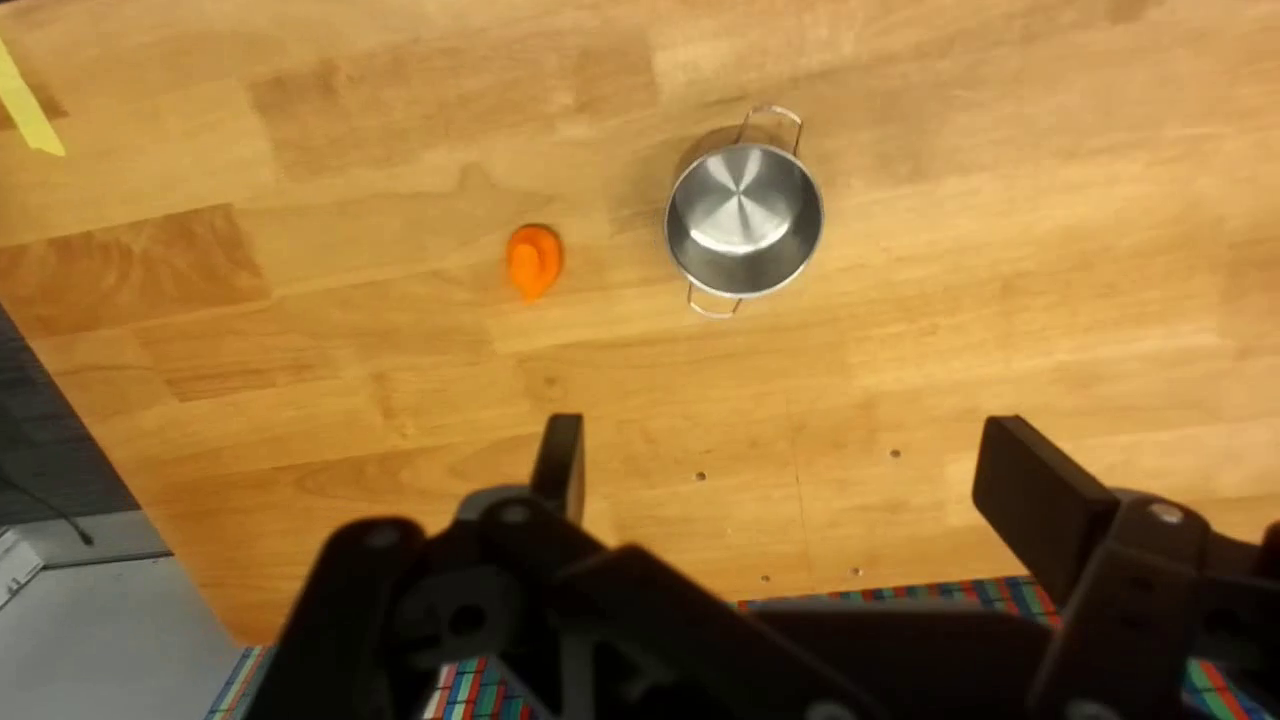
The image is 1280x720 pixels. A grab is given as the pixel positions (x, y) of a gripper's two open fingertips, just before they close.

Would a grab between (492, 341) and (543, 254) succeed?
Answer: No

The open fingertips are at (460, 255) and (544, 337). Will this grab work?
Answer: No

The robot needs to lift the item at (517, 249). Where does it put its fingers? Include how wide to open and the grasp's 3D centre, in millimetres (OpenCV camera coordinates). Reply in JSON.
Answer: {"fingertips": [[487, 262], [590, 255]], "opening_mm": 74, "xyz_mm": [-73, -74, 518]}

